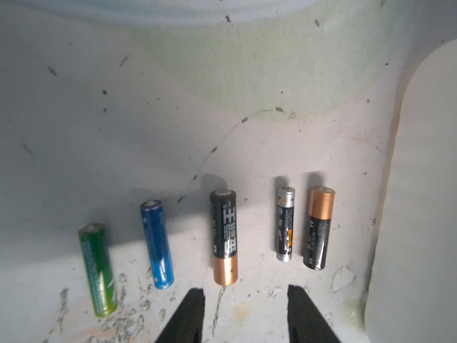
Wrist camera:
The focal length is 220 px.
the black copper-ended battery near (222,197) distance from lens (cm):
11.3
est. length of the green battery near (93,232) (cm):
4.5
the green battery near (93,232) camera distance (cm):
10.2
